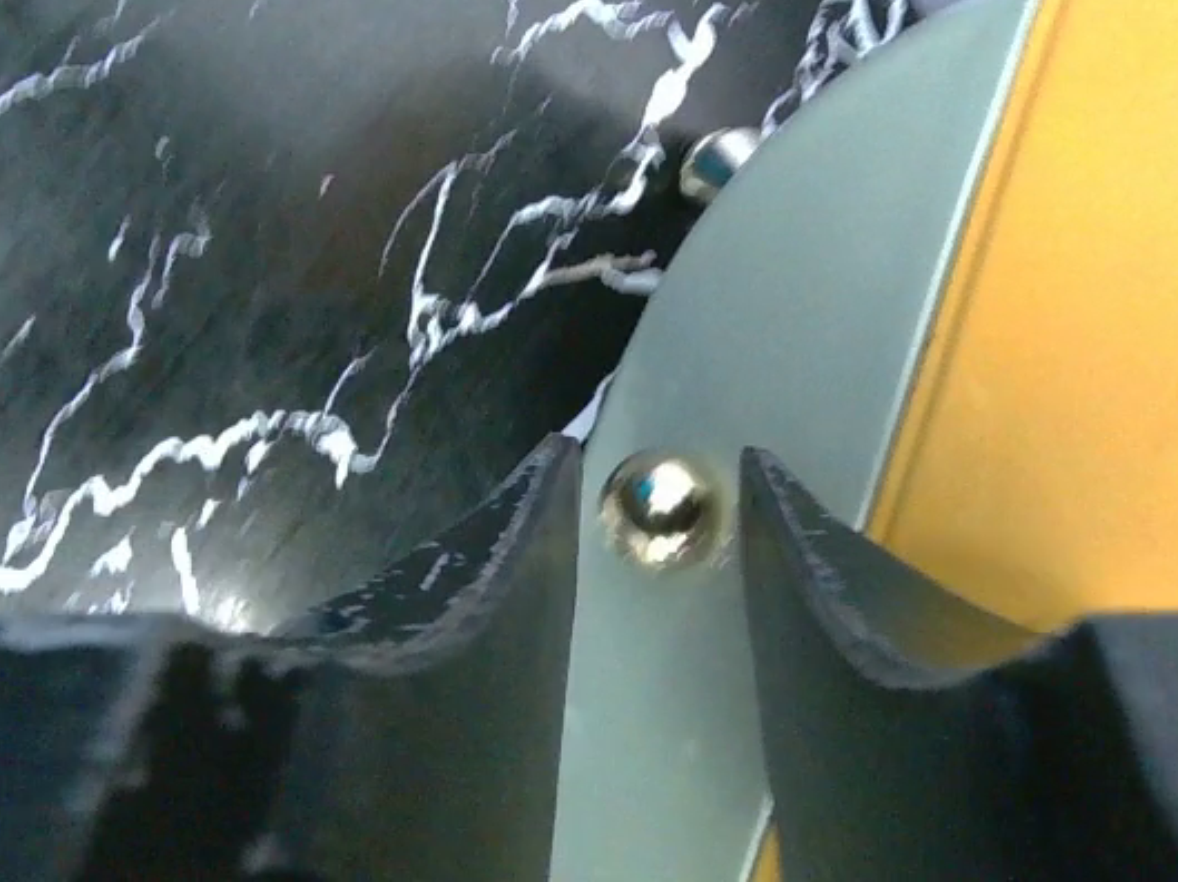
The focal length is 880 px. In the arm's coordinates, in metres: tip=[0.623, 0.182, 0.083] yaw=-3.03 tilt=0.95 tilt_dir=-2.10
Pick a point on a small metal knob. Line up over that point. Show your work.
Small metal knob: pixel (655, 497)
Going straight down, the gripper lands at: (479, 409)
Gap right in the picture ≈ 0.008 m
Gap up in the picture ≈ -0.010 m
Picture right, in the arm's axes = (cos(yaw), sin(yaw)) = (cos(-3.03), sin(-3.03)) = (-0.994, -0.111)
Picture up, in the arm's axes = (-sin(yaw), cos(yaw)) = (0.111, -0.994)
Move = gap right * picture right + gap up * picture up = 0.008 * (-0.994, -0.111) + (-0.010) * (0.111, -0.994) = (-0.009, 0.009) m
Target = tip + move = (0.623, 0.182) + (-0.009, 0.009) = (0.614, 0.191) m
Distance to move = sqrt((-0.009)^2 + 0.009^2) = 0.013 m
Lined up before the move (within 0.02 m)? 0.013 < 0.02, so yes
